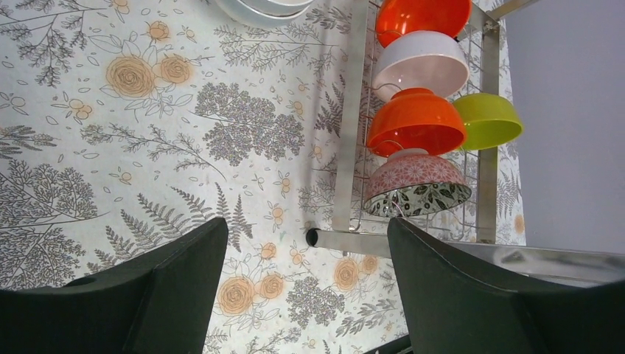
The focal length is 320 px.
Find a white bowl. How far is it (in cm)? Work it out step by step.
Position in the image: (421, 62)
Opposite edges: (375, 68), (466, 61)
Size in pixels = √((466 − 375)² + (68 − 61)²) = 91 px
True size ≈ 9.6 cm
Depth = focal length × true size / size in pixels = 320 × 9.6 / 91 = 33.8 cm
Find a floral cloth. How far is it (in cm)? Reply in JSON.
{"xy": [170, 106], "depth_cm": 31.0}
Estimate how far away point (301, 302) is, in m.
0.373
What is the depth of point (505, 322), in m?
0.060
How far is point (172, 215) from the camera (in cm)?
30.4
